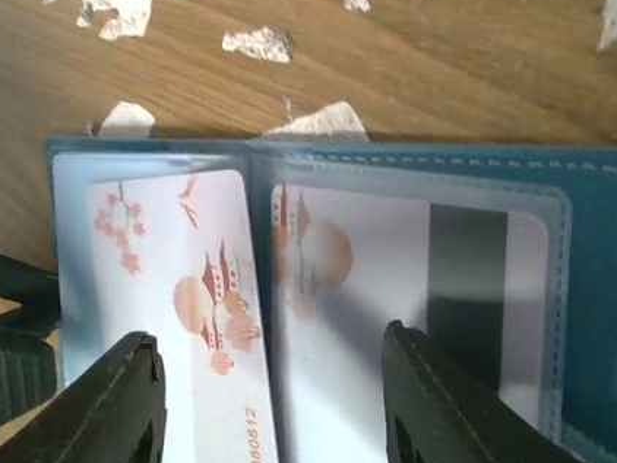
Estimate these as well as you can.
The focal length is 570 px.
How far is the card seen at (173, 244) from the end effector fingertips in m? No need to be exact. Number only.
0.05
